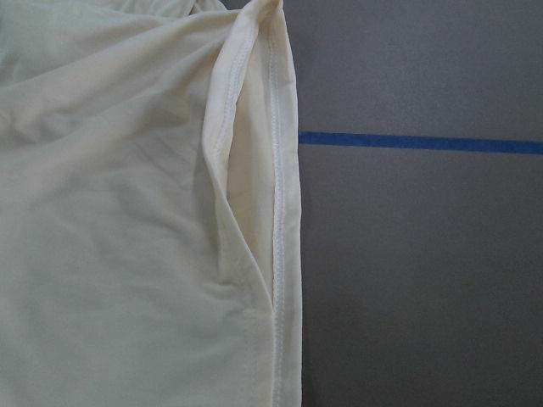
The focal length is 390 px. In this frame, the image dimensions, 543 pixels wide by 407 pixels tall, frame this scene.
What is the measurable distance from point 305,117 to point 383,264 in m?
0.120

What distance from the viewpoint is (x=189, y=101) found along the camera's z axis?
0.298 meters

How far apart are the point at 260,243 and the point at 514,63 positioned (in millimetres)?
239

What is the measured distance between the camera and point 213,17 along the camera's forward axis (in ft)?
0.997

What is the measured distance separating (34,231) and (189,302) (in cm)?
11.6

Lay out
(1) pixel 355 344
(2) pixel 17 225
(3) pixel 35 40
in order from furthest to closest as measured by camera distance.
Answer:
(3) pixel 35 40 → (2) pixel 17 225 → (1) pixel 355 344

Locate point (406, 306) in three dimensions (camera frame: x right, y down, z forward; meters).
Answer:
(0.084, 0.065, 0.244)

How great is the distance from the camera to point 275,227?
257 mm

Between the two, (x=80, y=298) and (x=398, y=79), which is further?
(x=398, y=79)

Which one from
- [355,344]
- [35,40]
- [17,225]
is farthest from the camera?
[35,40]

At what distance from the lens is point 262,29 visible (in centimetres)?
31.4

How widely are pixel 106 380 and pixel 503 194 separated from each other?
279 millimetres

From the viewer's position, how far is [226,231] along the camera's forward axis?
26.0 centimetres

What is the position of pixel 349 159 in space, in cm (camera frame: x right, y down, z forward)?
(5.5, -3.0, 27.9)

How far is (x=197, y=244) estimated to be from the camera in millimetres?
259

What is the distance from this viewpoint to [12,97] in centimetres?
27.5

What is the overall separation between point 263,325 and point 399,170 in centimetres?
14.0

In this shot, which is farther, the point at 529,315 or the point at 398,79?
the point at 398,79

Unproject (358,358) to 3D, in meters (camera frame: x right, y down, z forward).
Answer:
(0.052, 0.094, 0.236)

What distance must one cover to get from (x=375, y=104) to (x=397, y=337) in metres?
0.164

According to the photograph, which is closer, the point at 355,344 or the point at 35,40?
the point at 355,344

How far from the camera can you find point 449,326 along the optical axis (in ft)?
0.785

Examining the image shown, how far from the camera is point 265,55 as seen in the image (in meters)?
0.311
